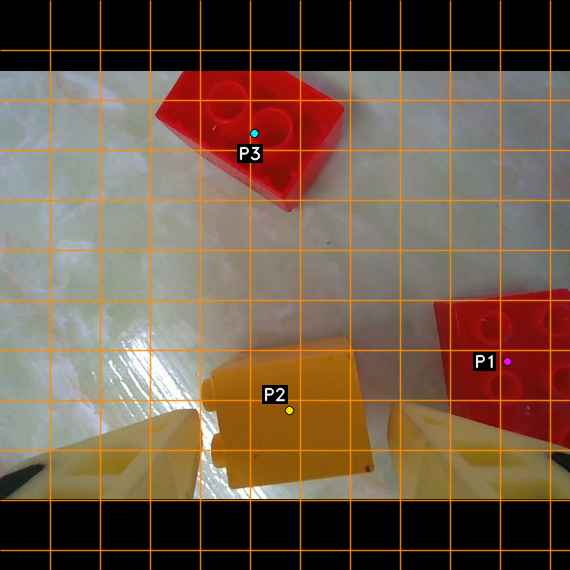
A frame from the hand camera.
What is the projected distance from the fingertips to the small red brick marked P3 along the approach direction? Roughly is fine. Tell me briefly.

Something like 4 centimetres.

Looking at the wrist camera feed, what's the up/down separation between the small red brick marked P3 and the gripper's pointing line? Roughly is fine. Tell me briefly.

It's 7 centimetres up.

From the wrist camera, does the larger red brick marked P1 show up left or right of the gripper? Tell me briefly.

Hmm, right.

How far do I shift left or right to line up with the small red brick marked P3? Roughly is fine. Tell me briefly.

Roughly 1 centimetre to the left.

